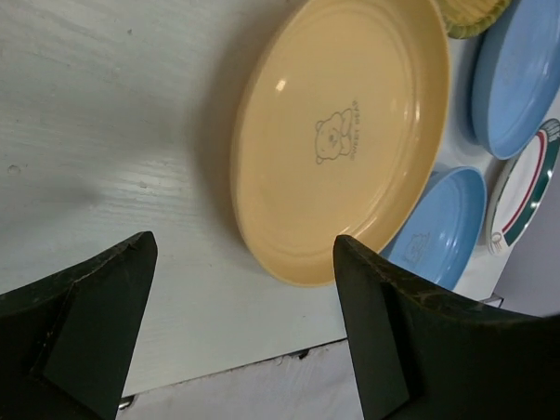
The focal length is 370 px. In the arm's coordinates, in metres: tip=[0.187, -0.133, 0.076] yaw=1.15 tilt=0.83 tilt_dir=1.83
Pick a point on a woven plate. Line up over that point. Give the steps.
Woven plate: at (472, 1)
Spot straight below the gripper: (174, 199)
Error right in the picture ≈ 0.243 m
Error up in the picture ≈ 0.104 m
Picture right, in the arm's axes = (cos(yaw), sin(yaw)) = (cos(1.15), sin(1.15)) = (0.408, 0.913)
Picture up, in the arm's axes = (-sin(yaw), cos(yaw)) = (-0.913, 0.408)
Move = error right × picture right + error up × picture up = 0.243 × (0.408, 0.913) + 0.104 × (-0.913, 0.408) = (0.004, 0.264) m
New position = tip + move = (0.187, -0.133) + (0.004, 0.264) = (0.191, 0.131) m
Length of the move = √(0.004² + 0.264²) = 0.264 m
Lined up to begin with (within 0.02 m)? 0.264 ≥ 0.02, so no
